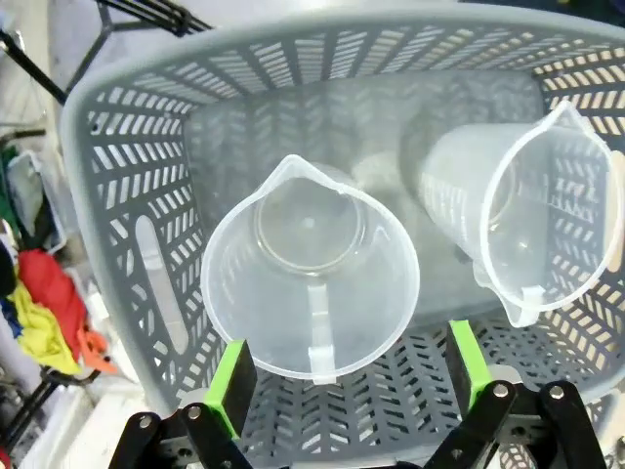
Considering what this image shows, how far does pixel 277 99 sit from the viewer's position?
23.2 centimetres

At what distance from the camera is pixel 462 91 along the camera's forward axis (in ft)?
0.75

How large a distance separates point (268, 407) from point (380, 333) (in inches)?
4.30

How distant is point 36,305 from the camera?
1.00 meters

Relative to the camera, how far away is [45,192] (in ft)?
3.22

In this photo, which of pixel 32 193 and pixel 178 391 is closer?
pixel 178 391

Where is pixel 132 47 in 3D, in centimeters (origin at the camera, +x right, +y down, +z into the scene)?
(-62.4, -65.9, 97.5)

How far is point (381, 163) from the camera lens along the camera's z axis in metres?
0.25

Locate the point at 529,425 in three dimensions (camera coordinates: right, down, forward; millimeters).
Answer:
(63, 54, 80)

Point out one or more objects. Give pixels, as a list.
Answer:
- clear measuring beaker (311, 265)

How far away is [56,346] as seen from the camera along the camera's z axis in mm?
1028

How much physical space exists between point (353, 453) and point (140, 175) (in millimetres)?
198

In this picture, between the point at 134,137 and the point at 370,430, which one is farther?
the point at 370,430

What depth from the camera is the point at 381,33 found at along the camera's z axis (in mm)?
127

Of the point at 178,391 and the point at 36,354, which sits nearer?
the point at 178,391

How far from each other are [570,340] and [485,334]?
0.07 meters

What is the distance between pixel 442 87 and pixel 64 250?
1366 mm

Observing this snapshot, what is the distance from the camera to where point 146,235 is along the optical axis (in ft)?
0.63
